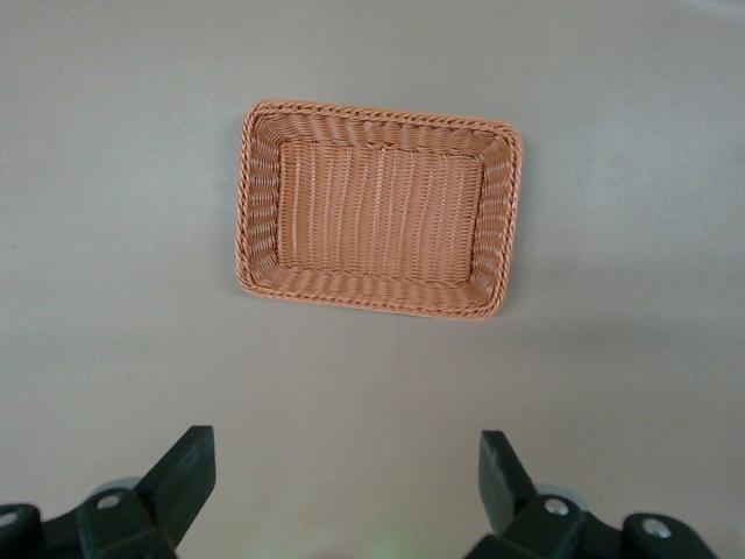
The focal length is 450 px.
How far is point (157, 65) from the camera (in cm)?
60.4
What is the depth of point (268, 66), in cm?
59.9
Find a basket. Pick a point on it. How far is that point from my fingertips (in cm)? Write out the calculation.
Where the fingertips would meet: at (347, 455), depth: about 16.4 cm
Basket: at (374, 209), depth: about 61.8 cm
Ahead = object depth - fingertip depth = 61.8 - 16.4 = 45.4 cm
Right of the fingertips: about 0.8 cm
Down from the fingertips: about -16.5 cm
Straight-line distance = sqrt(ahead^2 + right^2 + down^2) = sqrt(45.4^2 + 0.8^2 + (-16.5)^2) = 48.3 cm
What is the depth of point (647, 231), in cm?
60.9
